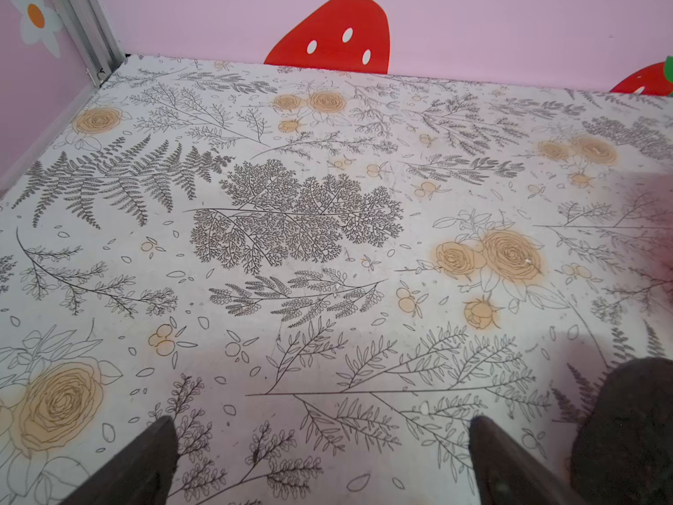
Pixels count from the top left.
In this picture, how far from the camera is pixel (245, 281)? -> The depth is 181 millimeters.
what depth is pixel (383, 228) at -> Somewhere near 209 millimeters.
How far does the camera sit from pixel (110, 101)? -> About 279 millimeters.
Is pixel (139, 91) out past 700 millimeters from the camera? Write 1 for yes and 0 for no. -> 0
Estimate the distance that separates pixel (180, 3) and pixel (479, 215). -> roughly 338 millimeters
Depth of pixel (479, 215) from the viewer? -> Around 220 millimeters.
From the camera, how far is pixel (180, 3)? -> I'd say 294 millimeters.
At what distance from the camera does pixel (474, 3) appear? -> It's roughly 308 millimeters from the lens.
